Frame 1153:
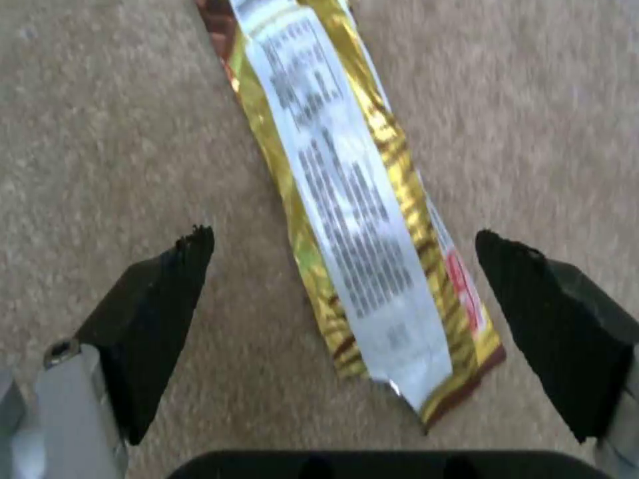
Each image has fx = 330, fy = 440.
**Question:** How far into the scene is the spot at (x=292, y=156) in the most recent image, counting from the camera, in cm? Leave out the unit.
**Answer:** 13.5

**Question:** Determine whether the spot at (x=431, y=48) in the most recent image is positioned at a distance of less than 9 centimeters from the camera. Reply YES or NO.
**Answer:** NO.

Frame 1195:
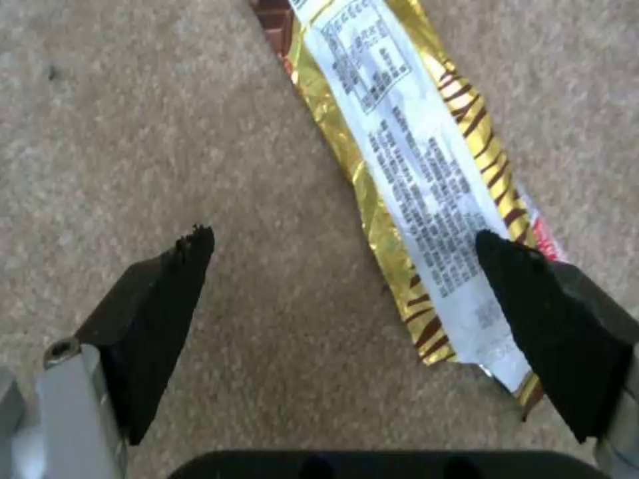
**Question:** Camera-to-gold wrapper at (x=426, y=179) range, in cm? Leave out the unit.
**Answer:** 12.2

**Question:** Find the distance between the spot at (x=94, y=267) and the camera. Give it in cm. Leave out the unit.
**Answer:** 12.3

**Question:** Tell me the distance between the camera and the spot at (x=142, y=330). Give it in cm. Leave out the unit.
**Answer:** 7.6

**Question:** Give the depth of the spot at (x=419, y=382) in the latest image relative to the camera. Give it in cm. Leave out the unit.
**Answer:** 13.0

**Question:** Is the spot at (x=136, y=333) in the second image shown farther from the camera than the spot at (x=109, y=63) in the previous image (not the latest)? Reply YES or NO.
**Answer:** NO.

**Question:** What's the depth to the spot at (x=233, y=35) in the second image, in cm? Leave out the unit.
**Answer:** 14.5

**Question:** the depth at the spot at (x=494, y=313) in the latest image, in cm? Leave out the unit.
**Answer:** 12.3

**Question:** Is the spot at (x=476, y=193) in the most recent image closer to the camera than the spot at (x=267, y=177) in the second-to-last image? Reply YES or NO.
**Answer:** YES.

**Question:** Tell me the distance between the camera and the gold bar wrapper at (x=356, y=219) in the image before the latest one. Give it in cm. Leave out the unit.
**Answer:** 13.1

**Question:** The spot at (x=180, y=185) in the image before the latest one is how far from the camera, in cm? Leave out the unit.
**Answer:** 13.6

